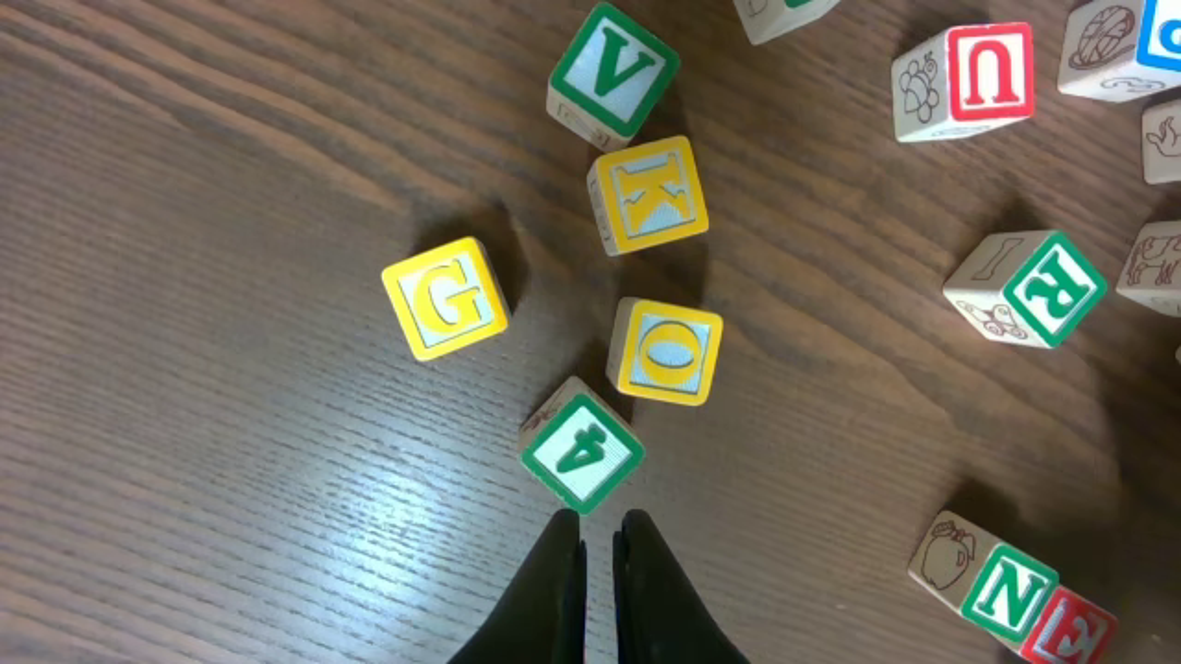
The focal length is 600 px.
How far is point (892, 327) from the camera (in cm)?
22.7
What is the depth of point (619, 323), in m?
0.20
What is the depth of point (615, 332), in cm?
20.7
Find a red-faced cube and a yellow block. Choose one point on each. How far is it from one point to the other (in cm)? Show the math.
Red-faced cube: pixel (966, 82), depth ≈ 19.0 cm
Yellow block: pixel (440, 284), depth ≈ 17.8 cm
Offset across the image ≈ 17.8 cm
Depth offset = 19.0 - 17.8 = 1.2 cm
Straight-line distance = √(offset across the image² + depth offset²) = √(17.8² + 1.2²) = 17.8 cm
